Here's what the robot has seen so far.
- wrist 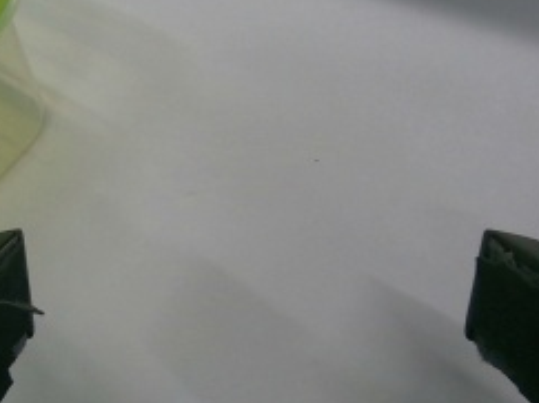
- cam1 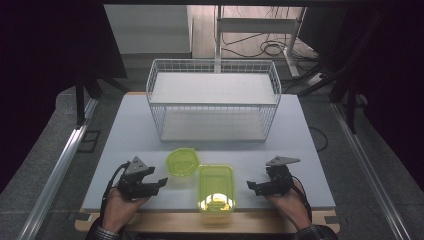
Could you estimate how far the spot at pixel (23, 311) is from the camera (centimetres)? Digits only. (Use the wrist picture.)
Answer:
8.0
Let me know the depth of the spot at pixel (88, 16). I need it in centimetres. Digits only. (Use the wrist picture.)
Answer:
17.9
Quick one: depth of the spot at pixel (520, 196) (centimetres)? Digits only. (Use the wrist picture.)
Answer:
13.6
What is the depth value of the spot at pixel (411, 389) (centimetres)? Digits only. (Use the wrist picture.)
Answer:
11.4
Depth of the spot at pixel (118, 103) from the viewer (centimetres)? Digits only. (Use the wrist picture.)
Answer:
15.8
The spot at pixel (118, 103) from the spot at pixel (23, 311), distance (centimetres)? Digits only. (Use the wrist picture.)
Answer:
9.5
